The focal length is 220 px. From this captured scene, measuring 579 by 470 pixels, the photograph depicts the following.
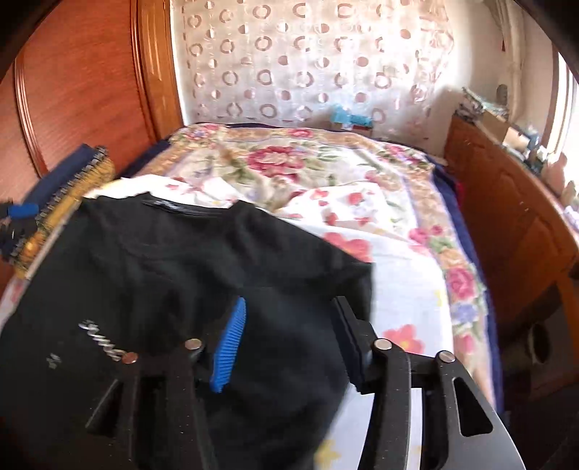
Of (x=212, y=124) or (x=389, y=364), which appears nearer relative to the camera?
(x=389, y=364)

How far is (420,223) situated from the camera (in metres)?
0.596

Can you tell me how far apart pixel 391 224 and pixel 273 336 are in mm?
536

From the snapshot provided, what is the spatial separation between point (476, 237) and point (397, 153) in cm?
76.9

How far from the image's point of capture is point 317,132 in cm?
106.8

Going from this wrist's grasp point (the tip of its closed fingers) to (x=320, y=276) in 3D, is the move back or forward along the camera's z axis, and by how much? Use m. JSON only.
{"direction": "forward", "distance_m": 0.025}

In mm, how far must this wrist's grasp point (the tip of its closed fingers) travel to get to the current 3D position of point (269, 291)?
24

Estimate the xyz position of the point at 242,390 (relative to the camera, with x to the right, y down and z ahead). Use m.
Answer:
(-0.025, 0.079, 0.105)

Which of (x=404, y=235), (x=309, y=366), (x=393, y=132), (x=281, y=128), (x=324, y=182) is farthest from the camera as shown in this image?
(x=393, y=132)

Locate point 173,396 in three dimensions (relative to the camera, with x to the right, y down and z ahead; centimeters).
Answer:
(-3.2, 4.2, 4.7)

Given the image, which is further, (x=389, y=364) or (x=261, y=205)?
(x=261, y=205)

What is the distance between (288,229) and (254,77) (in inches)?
73.41

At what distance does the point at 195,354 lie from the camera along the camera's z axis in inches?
2.64

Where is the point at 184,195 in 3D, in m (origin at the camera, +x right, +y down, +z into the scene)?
(-0.290, -0.144, 0.573)

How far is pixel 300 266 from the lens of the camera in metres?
0.162

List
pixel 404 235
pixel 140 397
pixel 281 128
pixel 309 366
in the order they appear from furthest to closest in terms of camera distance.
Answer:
pixel 281 128 → pixel 404 235 → pixel 309 366 → pixel 140 397

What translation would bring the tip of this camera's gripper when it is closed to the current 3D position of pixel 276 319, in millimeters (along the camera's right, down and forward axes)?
(-9, 7, 3)

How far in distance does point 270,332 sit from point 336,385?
0.051 meters

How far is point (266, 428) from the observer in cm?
9.1

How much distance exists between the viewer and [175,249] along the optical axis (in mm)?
178

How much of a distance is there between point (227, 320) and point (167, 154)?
1.057 m

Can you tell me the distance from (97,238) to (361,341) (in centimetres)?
27.3

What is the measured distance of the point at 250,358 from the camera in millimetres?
119

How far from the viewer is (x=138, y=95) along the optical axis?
0.781 metres

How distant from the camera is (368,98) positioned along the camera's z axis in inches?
54.04

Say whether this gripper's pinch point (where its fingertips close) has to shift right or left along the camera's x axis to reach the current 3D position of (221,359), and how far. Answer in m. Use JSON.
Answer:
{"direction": "left", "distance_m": 0.025}

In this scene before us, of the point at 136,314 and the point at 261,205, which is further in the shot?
the point at 261,205
